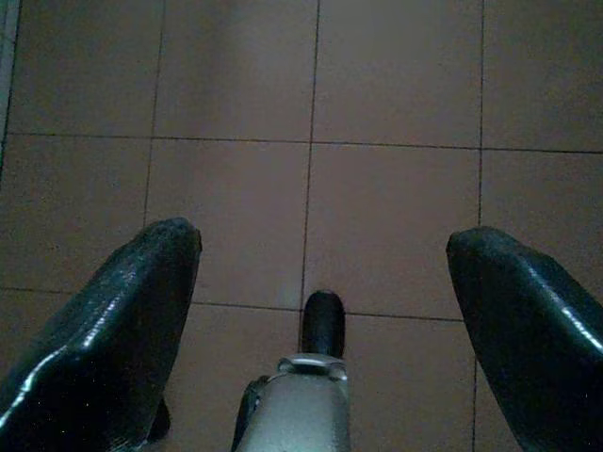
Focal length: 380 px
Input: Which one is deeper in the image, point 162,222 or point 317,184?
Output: point 317,184
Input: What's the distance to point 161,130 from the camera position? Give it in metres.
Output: approximately 0.700 m
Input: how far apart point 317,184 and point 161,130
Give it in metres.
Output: approximately 0.305 m
